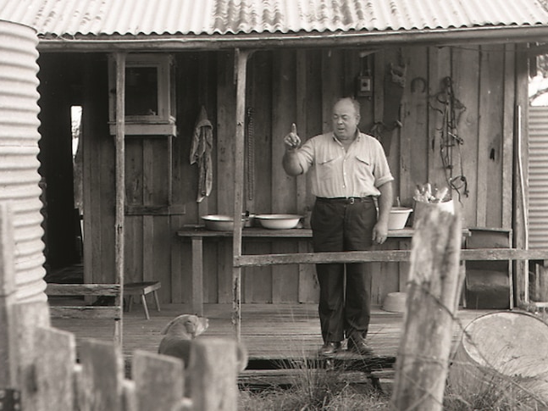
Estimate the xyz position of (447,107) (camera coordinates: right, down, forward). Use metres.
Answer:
(1.81, -1.03, 7.51)

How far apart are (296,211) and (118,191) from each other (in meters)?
2.32

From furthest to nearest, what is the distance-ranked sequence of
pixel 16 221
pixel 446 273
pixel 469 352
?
pixel 469 352
pixel 16 221
pixel 446 273

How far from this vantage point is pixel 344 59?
7.53 m

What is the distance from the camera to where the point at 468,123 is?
7559 millimetres

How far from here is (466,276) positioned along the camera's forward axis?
7.46m

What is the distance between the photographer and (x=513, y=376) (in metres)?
4.92

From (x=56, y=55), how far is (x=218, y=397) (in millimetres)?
6527

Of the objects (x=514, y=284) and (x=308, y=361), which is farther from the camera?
(x=514, y=284)

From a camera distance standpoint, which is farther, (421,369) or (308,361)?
(308,361)

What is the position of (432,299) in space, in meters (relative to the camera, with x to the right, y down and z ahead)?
(0.56, 0.33, 2.57)

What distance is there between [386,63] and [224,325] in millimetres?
3164

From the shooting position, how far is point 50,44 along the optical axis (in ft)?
19.3

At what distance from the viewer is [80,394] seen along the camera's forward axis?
2.33 metres

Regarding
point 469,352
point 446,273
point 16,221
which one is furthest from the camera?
point 469,352

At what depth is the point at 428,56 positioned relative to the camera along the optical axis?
24.7ft

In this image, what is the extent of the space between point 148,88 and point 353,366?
11.4 ft

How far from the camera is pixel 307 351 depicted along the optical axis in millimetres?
5910

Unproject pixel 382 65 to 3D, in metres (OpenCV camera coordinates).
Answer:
(1.13, -1.46, 7.53)

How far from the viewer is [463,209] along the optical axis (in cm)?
762

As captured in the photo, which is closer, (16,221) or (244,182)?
(16,221)

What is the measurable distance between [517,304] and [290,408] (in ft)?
11.6

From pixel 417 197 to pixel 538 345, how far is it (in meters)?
2.15
